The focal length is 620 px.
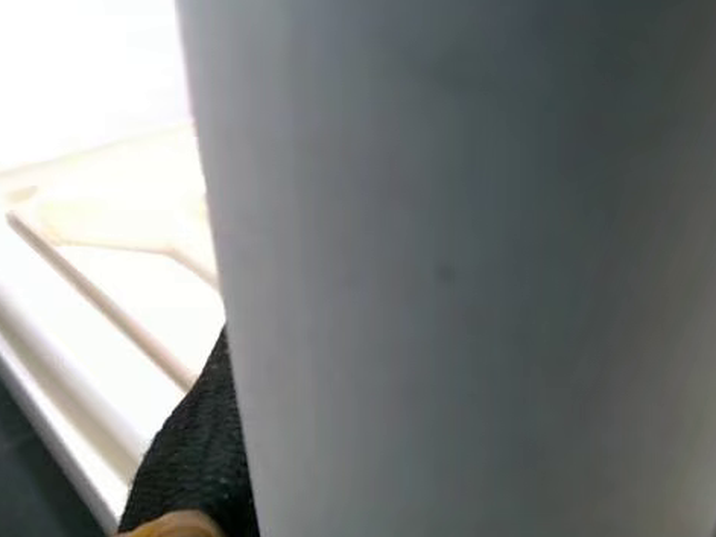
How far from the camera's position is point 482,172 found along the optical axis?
0.040 m

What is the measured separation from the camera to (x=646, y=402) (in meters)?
0.047

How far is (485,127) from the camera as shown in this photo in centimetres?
3.9

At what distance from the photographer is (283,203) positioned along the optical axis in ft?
0.155

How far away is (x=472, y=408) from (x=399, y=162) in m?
0.020

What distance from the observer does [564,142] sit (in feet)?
0.126

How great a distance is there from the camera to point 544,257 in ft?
0.136

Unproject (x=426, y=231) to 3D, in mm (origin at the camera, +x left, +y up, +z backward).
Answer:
(-5, 2, -43)

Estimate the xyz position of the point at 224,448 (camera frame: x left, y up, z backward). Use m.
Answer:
(0.014, -0.019, -0.065)

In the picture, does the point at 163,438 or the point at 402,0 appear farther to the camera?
the point at 163,438

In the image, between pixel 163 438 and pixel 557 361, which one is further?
pixel 163 438

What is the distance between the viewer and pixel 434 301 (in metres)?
0.045

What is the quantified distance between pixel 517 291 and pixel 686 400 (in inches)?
0.74

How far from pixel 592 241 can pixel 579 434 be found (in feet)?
0.055

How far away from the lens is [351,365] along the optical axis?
50 mm

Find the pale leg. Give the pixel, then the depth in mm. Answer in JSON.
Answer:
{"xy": [491, 270], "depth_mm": 42}
